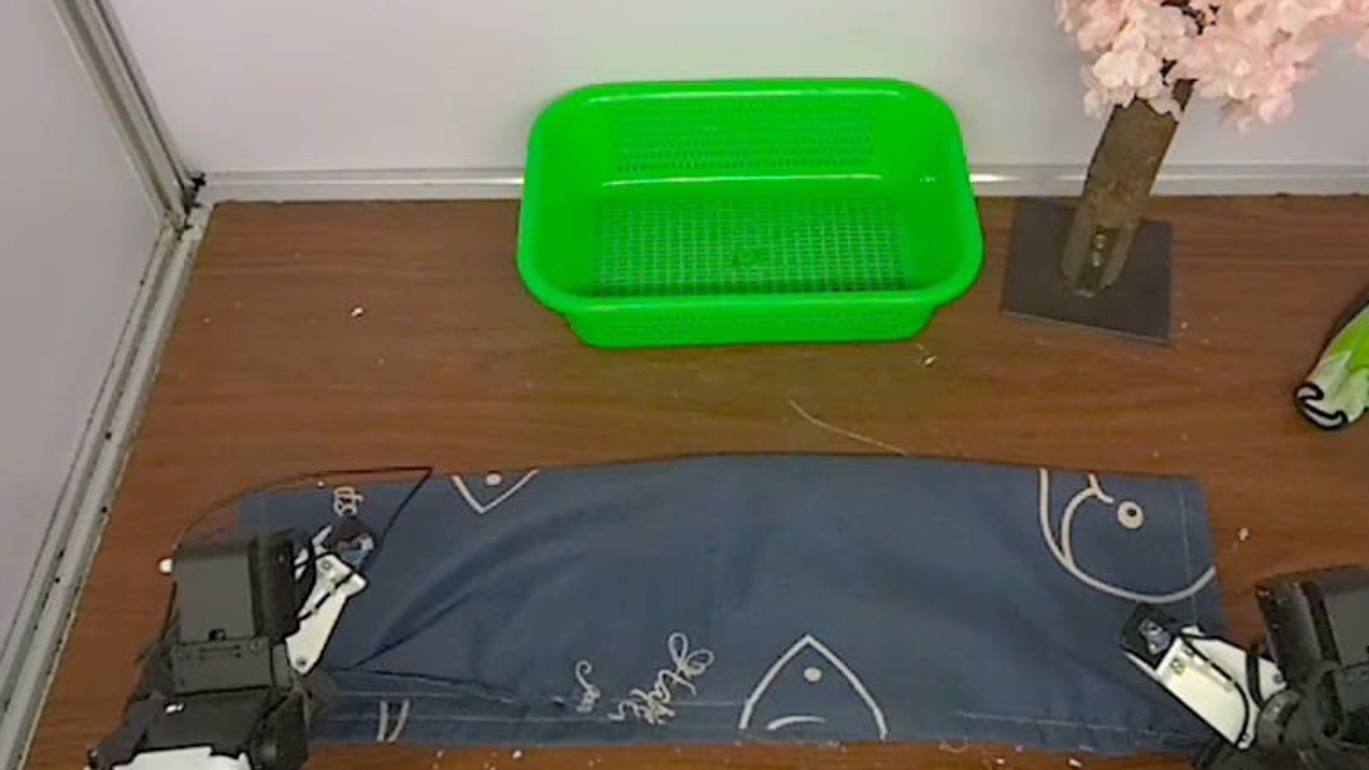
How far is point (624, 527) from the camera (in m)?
0.989
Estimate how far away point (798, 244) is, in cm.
118.4
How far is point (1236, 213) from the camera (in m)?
1.214
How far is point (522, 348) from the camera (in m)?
1.110
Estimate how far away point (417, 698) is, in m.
0.902
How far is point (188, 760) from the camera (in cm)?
59.4
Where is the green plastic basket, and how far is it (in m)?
(684, 211), 1.211 m
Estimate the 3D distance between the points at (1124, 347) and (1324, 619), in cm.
47.0
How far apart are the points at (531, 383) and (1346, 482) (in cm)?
65.4
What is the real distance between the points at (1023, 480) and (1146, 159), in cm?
27.2
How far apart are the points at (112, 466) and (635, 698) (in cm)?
49.2
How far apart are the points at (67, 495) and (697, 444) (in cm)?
52.6
